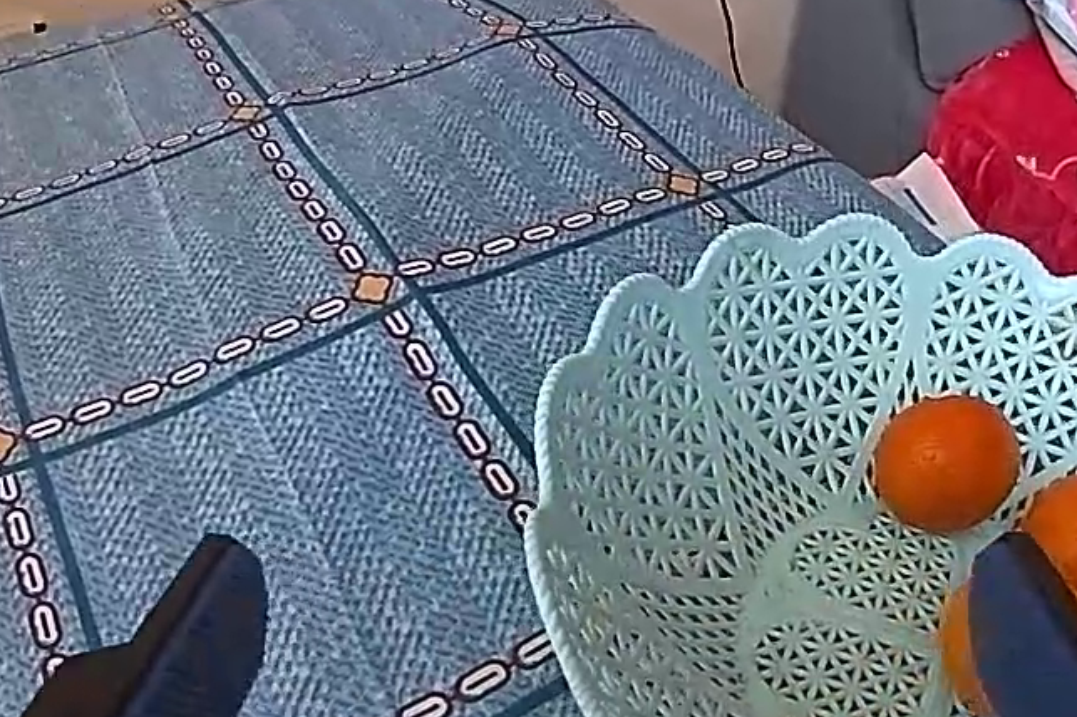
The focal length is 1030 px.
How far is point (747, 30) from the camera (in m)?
1.61
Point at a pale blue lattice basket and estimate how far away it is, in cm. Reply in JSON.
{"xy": [736, 602], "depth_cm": 23.8}
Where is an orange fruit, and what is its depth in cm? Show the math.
Location: (950, 451)
Edge pixels: (894, 514), (997, 411)
Apparent span = sqrt((997 - 894)**2 + (514 - 411)**2) = 146 px
Actual span ~ 3.7 cm
Distance = focal length * actual span / apparent span = 1030 * 3.7 / 146 = 26.1 cm
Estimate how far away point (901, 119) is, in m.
1.52
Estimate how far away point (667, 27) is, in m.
1.52
